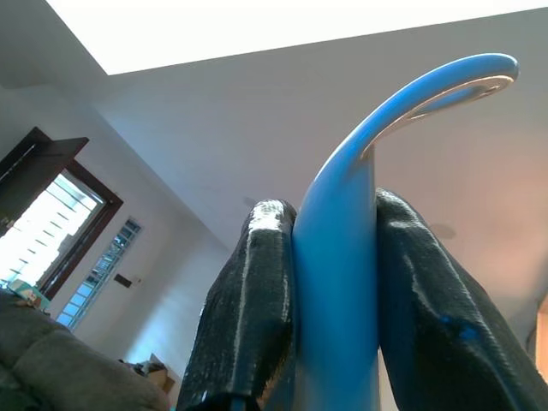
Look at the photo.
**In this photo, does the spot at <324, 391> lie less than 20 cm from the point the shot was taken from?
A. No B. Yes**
B. Yes

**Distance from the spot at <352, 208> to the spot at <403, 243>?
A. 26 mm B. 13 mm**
B. 13 mm

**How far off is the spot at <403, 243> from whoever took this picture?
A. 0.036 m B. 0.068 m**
B. 0.068 m

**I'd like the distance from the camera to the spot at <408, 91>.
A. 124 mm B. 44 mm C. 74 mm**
C. 74 mm

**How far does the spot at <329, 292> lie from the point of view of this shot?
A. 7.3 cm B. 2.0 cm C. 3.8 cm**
A. 7.3 cm

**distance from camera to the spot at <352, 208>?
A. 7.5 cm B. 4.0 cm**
A. 7.5 cm

